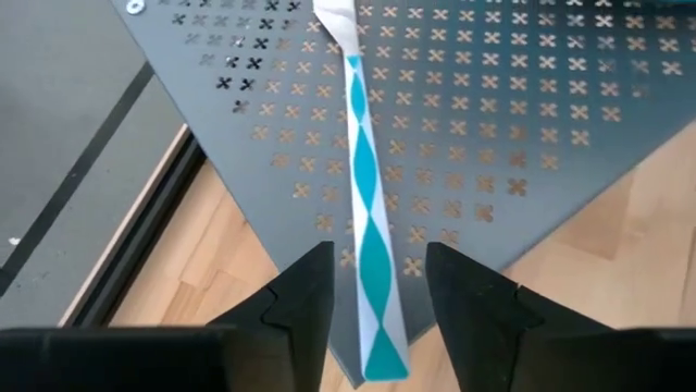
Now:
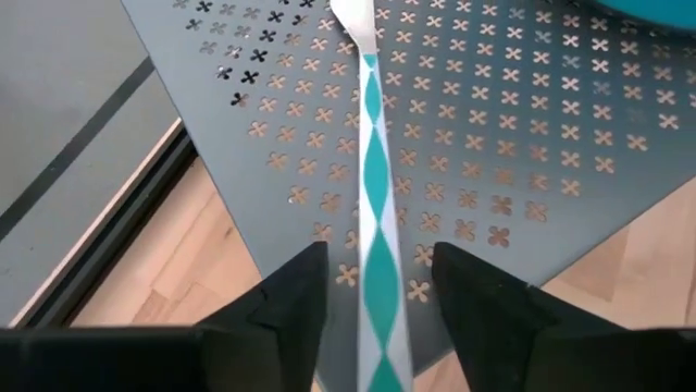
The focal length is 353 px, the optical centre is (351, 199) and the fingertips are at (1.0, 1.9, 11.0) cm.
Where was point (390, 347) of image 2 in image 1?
[386, 320]
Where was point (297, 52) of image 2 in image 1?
[289, 57]
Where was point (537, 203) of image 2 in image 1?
[518, 179]
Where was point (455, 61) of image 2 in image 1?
[436, 51]
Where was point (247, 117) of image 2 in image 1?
[249, 122]
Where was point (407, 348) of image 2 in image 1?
[401, 320]
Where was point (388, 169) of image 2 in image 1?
[376, 163]
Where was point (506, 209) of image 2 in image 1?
[489, 187]
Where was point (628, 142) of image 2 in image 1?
[603, 114]
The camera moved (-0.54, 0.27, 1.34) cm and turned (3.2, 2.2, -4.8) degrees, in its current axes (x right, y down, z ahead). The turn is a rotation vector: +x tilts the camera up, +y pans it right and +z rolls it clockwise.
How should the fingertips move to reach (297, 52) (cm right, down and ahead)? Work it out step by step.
Same point in image 1: (289, 57)
Lens distortion: small
With the camera's turn undone = (289, 57) rotated by (-3.2, -2.2, 4.8) degrees = (288, 73)
Parallax in y = 73 − 52 = 21 px
Pixels from centre = 73 − 199 = -126 px
Depth = (focal length × move down − pixels from centre × move ahead) ÷ parallax = (353 × 0.27 − (-126) × 1.34) ÷ 21 = (95.31 − (-168.84)) ÷ 21 = 264.15 ÷ 21 = 12.6 cm
Right of the camera = (x − centre x) × depth ÷ focal length = (297 − 351) × 12.6 ÷ 353 = -1.9 cm
Down from the camera = (y − centre y) × depth ÷ focal length = (52 − 199) × 12.6 ÷ 353 = -5.2 cm
Offset = (right, down, depth) − fingertips = (-1.9, -5.2, 12.6) − (1.0, 1.9, 11.0) = (-2.9, -7.1, 1.6) cm
Between the fingers? no
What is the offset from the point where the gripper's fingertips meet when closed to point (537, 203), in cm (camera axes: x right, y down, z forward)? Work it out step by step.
Same point in image 1: (518, 179)
Lens distortion: small
With the camera's turn undone = (518, 179) rotated by (-3.2, -2.2, 4.8) degrees = (502, 212)
Parallax in x = 502 − 537 = -35 px
Pixels from centre = 502 − 351 = 151 px
Depth = (focal length × move right − pixels from centre × move ahead) ÷ parallax = (353 × (-0.54) − 151 × 1.34) ÷ (-35) = (-190.62 − 202.34) ÷ (-35) = -392.96 ÷ (-35) = 11.2 cm
Right of the camera = (x − centre x) × depth ÷ focal length = (537 − 351) × 11.2 ÷ 353 = 5.9 cm
Down from the camera = (y − centre y) × depth ÷ focal length = (203 − 199) × 11.2 ÷ 353 = 0.1 cm
Offset = (right, down, depth) − fingertips = (5.9, 0.1, 11.2) − (1.0, 1.9, 11.0) = (4.9, -1.8, 0.2) cm
Between the fingers? maybe
